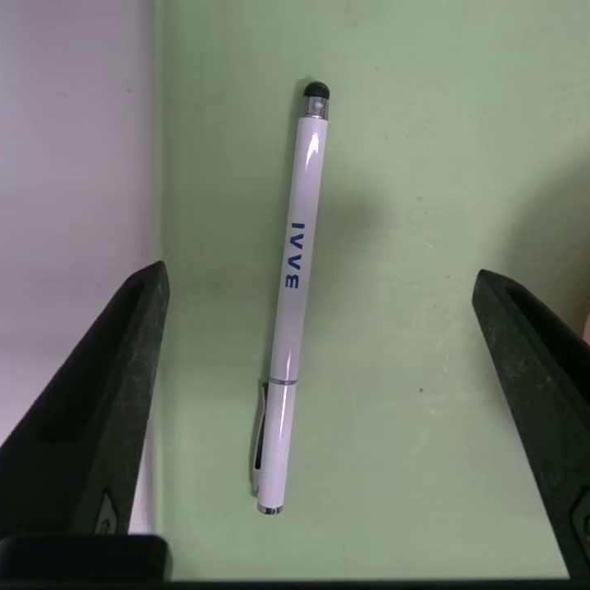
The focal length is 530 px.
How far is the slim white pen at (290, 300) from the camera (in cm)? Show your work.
Actual size ≈ 14.6 cm
Opposite edges: (266, 514), (316, 81)
Size in pixels = √((316 - 266)² + (514 - 81)²) = 436 px
Distance = focal length · actual size / size in pixels = 530 · 14.6 / 436 = 17.7 cm
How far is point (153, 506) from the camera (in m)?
0.19
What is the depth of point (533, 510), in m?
0.19
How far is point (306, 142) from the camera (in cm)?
16.4
